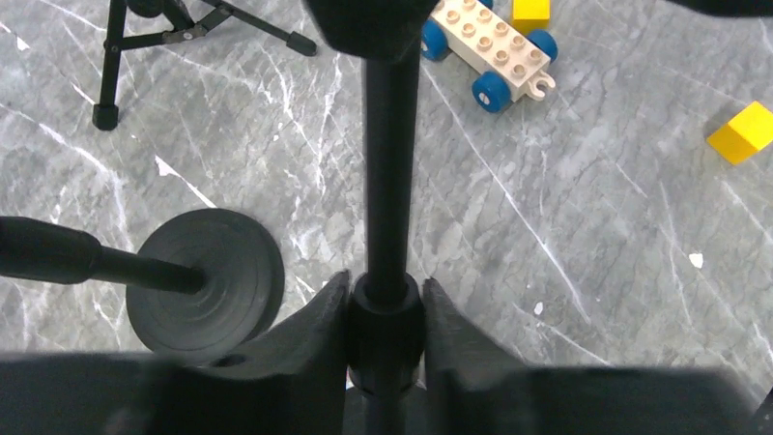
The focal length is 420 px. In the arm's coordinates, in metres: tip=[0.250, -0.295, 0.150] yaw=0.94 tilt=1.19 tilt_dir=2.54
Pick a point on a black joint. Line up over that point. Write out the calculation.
Black joint: at (385, 326)
Where the gripper would land: (391, 283)
Gap right in the picture ~ 0.003 m
Gap up in the picture ~ -0.018 m
Picture right, in the arm's axes = (cos(yaw), sin(yaw)) = (cos(0.94), sin(0.94)) = (0.590, 0.808)
Picture up, in the arm's axes = (-sin(yaw), cos(yaw)) = (-0.808, 0.590)
Move = gap right * picture right + gap up * picture up = 0.003 * (0.590, 0.808) + (-0.018) * (-0.808, 0.590) = (0.016, -0.008) m
Target = tip + move = (0.250, -0.295) + (0.016, -0.008) = (0.266, -0.303) m
Length of the move = sqrt(0.016**2 + (-0.008)**2) = 0.018 m
Lined up before the move (within 0.02 m)? 0.018 < 0.02, so yes
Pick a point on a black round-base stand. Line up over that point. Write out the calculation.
Black round-base stand: at (194, 326)
Where the gripper would land: (391, 283)
Gap right in the picture ~ -0.147 m
Gap up in the picture ~ -0.006 m
Picture right, in the arm's axes = (cos(yaw), sin(yaw)) = (cos(0.94), sin(0.94)) = (0.590, 0.808)
Picture up, in the arm's axes = (-sin(yaw), cos(yaw)) = (-0.808, 0.590)
Move = gap right * picture right + gap up * picture up = -0.147 * (0.590, 0.808) + (-0.006) * (-0.808, 0.590) = (-0.082, -0.122) m
Target = tip + move = (0.250, -0.295) + (-0.082, -0.122) = (0.168, -0.417) m
Length of the move = sqrt((-0.082)**2 + (-0.122)**2) = 0.147 m
Lined up before the move (within 0.02 m)? 0.147 >= 0.02, so no
